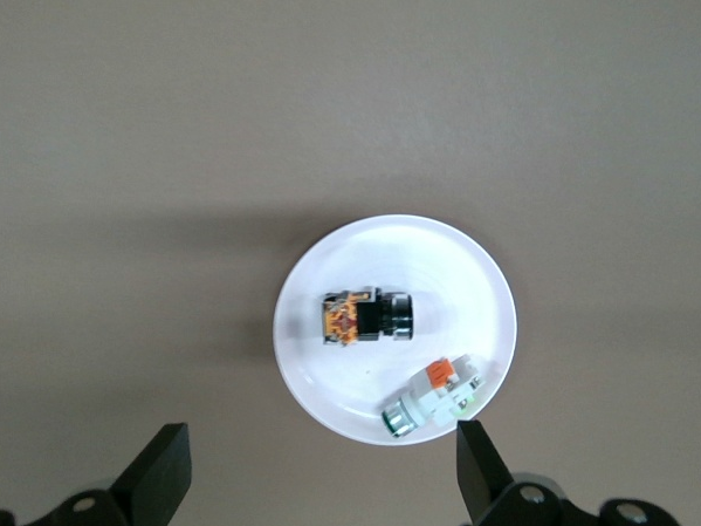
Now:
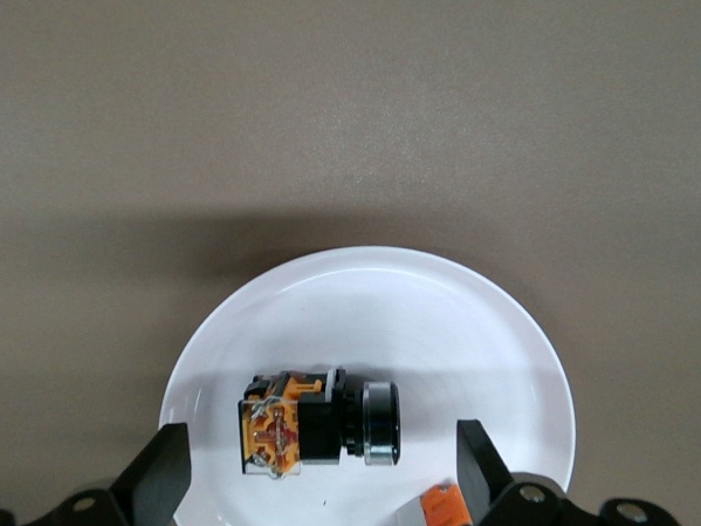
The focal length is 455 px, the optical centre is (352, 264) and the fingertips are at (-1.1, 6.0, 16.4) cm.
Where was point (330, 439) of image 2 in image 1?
[374, 325]
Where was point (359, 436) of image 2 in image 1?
[390, 323]
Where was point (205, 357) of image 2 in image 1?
[298, 283]
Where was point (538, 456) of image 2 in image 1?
[495, 341]
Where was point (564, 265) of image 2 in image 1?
[513, 226]
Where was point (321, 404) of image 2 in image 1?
[369, 303]
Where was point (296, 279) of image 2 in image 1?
[351, 235]
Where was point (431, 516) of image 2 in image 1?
[432, 375]
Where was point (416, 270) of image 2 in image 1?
[422, 228]
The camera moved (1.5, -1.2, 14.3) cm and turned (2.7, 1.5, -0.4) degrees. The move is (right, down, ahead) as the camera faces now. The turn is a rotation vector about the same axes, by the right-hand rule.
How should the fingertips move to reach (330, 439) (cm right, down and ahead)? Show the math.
Match in image 1: (374, 325)
Lens distortion: small
Without the rotation = (374, 325) rotated by (-2.7, -1.5, 0.4) degrees = (362, 347)
Disparity in y = 347 - 439 = -92 px
Pixels from centre = 347 - 264 = 83 px
Depth = (focal length * move down - pixels from centre * move ahead) / disparity = (455 * (-1.2) - 83 * 14.3) / (-92) = (-546 - 1186.9) / (-92) = -1732.9 / (-92) = 18.8 cm
Right of the camera = (x - centre x) * depth / focal length = (330 - 352) * 18.8 / 455 = -0.9 cm
Down from the camera = (y - centre y) * depth / focal length = (439 - 264) * 18.8 / 455 = 7.2 cm
From the fingertips = (right, down, depth) - fingertips = (-0.9, 7.2, 18.8) - (-1.1, 6.0, 16.4) = (0.2, 1.2, 2.4) cm
Would the fingertips close on that exact spot? no
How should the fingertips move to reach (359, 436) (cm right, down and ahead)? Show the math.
Match in image 1: (390, 323)
Lens distortion: small
Without the rotation = (390, 323) rotated by (-2.7, -1.5, 0.4) degrees = (378, 345)
Disparity in y = 345 - 436 = -91 px
Pixels from centre = 345 - 264 = 81 px
Depth = (focal length * move down - pixels from centre * move ahead) / disparity = (455 * (-1.2) - 81 * 14.3) / (-91) = (-546 - 1158.3) / (-91) = -1704.3 / (-91) = 18.7 cm
Right of the camera = (x - centre x) * depth / focal length = (359 - 352) * 18.7 / 455 = 0.3 cm
Down from the camera = (y - centre y) * depth / focal length = (436 - 264) * 18.7 / 455 = 7.1 cm
From the fingertips = (right, down, depth) - fingertips = (0.3, 7.1, 18.7) - (-1.1, 6.0, 16.4) = (1.4, 1.1, 2.3) cm
Would the fingertips close on that exact spot? no
